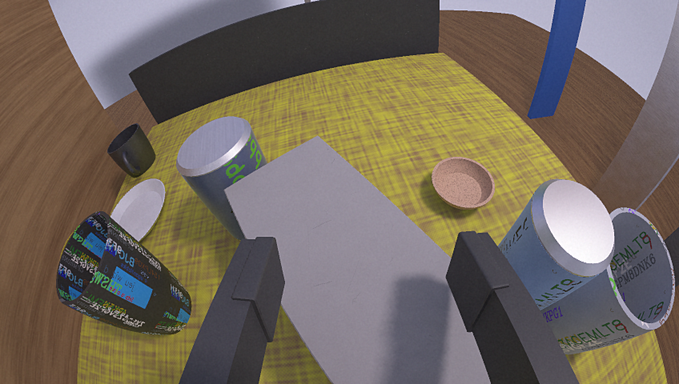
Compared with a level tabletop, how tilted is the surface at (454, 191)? approx. 0 deg
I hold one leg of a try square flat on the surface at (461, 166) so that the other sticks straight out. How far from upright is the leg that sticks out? approx. 57 deg
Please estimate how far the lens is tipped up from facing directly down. approx. 40 deg
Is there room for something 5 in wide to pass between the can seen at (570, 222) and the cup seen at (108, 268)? yes
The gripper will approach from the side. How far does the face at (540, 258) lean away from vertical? approx. 0 deg
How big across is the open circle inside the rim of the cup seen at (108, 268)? approx. 3 in
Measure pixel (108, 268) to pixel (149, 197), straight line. approx. 10 in
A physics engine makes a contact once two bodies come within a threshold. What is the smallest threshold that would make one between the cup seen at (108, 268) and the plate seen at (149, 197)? approx. 3 in
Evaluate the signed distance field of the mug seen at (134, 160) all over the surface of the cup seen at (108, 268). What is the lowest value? approx. 8 in
